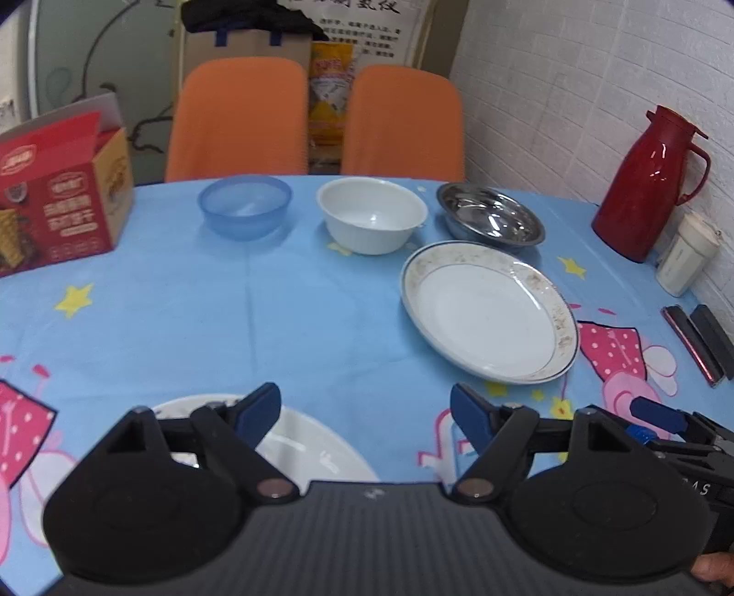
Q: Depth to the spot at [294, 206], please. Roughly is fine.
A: 42 centimetres.
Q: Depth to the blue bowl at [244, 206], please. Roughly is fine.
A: 38 centimetres.
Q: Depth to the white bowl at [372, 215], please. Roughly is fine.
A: 41 centimetres.
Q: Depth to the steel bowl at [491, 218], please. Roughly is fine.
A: 44 centimetres.
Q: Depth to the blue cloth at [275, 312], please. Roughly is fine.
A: 29 centimetres.
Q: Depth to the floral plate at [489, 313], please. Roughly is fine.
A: 33 centimetres.
